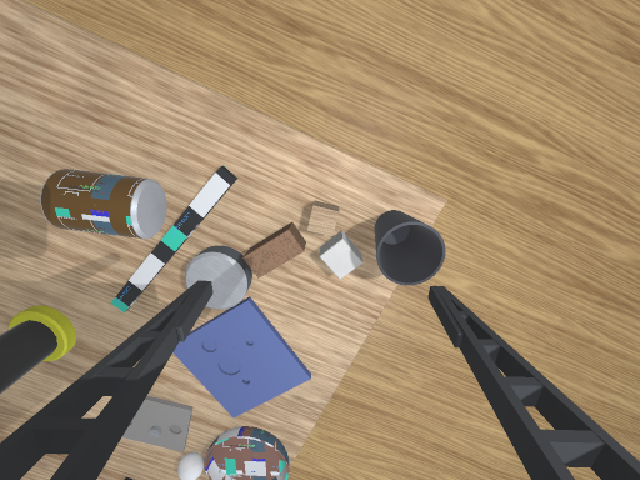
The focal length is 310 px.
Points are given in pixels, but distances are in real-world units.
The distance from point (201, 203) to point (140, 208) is 7 cm.
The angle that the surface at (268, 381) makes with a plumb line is 90°.
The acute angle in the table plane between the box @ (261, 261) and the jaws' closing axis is 33°.
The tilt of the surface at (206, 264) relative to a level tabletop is 1°.
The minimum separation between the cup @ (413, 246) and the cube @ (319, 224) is 5 cm.
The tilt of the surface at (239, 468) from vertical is 90°.
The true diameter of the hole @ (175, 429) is 2 cm.
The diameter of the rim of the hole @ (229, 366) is 4 cm.
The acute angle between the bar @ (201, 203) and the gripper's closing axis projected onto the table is 48°.
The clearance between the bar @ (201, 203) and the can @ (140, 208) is 1 cm.
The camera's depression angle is 72°.
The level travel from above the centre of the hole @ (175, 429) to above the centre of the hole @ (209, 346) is 19 cm.
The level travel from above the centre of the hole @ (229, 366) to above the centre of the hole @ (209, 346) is 5 cm.
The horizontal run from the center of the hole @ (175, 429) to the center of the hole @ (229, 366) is 18 cm.
